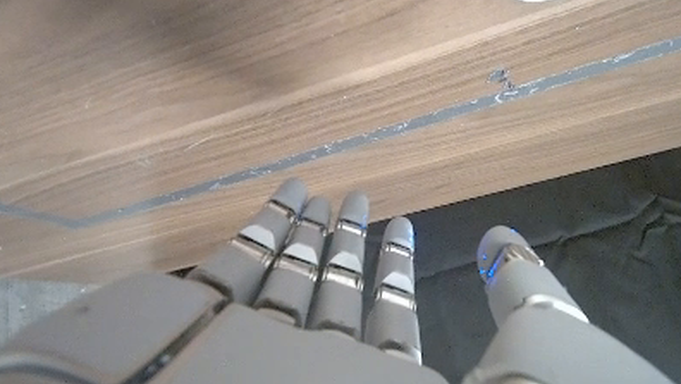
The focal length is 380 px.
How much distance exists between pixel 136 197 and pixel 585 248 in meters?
0.517

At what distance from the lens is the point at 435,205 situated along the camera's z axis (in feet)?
1.702

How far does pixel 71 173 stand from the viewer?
307 millimetres

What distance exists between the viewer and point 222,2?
18.9cm

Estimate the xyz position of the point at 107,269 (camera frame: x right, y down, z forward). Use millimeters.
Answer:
(-333, 106, 568)

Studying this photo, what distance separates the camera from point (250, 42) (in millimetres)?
212

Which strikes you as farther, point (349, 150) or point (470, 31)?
point (349, 150)

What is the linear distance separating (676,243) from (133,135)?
1.917 feet

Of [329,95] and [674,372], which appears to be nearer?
[329,95]

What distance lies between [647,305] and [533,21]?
40.2cm

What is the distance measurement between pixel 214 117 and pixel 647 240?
0.514 m

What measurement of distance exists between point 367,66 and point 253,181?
17.0cm

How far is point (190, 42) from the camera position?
20.8 centimetres

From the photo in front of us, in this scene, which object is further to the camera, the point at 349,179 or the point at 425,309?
the point at 425,309

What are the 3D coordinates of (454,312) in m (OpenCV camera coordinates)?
(0.159, 0.155, 0.505)

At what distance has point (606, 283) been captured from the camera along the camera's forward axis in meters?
0.451

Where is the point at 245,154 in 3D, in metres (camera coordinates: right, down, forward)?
(-0.074, -0.026, 0.315)

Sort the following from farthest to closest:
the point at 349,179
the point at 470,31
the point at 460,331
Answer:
the point at 460,331
the point at 349,179
the point at 470,31

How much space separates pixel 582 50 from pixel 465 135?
105mm

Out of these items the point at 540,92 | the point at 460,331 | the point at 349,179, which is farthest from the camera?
the point at 460,331

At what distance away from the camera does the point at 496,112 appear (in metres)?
0.308

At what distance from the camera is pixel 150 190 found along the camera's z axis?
13.87 inches

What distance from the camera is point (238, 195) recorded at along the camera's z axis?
1.277ft
